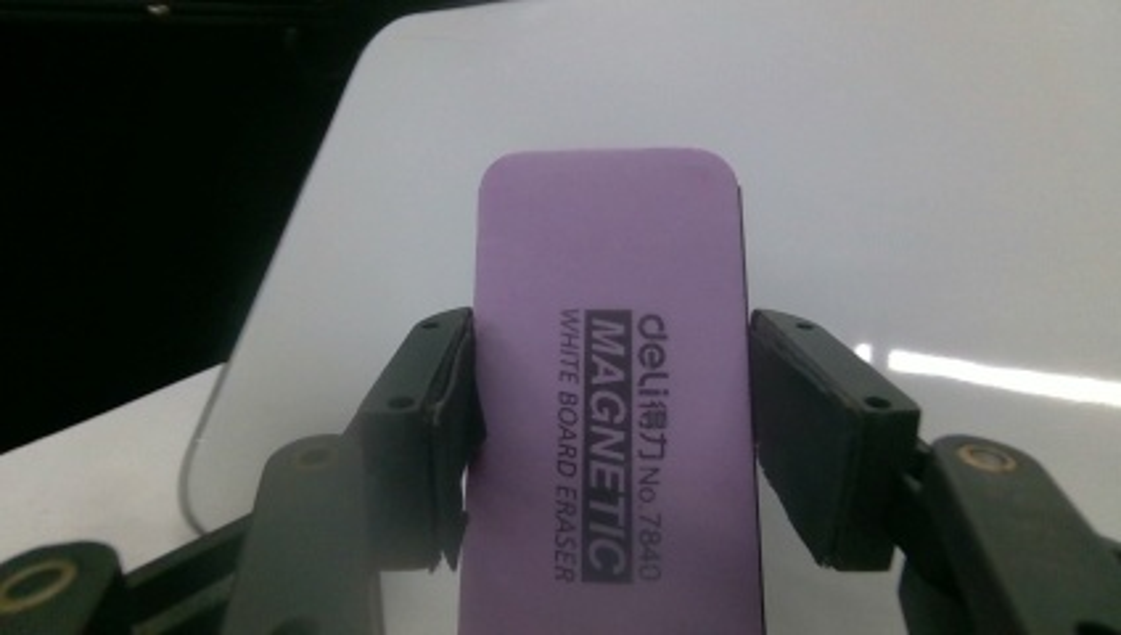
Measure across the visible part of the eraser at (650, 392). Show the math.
Actual span ≈ 4.3 cm
Opposite edges: (479, 392), (746, 392)
Span in the image = 746 - 479 = 267 px
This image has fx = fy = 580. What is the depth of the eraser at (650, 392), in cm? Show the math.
Depth = focal length · actual span / span in the image = 580 · 4.3 / 267 = 9.3 cm
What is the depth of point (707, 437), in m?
0.093
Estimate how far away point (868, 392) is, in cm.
7.3
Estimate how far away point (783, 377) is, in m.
0.086
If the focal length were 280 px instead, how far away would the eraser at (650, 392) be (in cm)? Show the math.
Depth = focal length · actual span / span in the image = 280 · 4.3 / 267 = 4.5 cm
